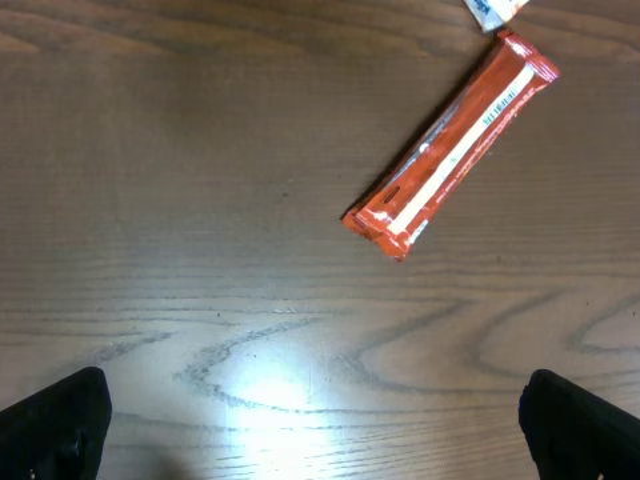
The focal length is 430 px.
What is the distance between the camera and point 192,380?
298 mm

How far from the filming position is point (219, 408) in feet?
0.998

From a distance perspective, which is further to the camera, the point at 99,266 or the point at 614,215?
the point at 614,215

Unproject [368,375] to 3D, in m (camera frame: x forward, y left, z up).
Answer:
(0.326, -0.036, -0.102)

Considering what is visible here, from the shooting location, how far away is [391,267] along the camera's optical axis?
0.319m

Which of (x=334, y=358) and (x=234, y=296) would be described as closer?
(x=234, y=296)

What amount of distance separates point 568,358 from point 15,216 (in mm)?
424

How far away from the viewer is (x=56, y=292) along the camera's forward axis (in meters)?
0.272

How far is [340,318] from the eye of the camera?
31.5 cm

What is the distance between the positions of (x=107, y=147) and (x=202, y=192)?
6.4cm

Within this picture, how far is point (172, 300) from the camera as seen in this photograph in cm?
28.8

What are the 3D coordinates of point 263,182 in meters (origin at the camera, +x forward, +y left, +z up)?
(0.291, 0.038, 0.039)

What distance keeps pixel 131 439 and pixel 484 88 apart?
0.342 meters

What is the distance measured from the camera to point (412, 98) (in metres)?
0.305

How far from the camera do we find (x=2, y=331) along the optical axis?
0.878ft

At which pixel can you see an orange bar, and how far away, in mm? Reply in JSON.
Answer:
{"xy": [450, 147], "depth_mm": 296}

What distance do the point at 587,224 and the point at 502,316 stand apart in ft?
0.336

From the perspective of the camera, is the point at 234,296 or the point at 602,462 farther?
the point at 234,296
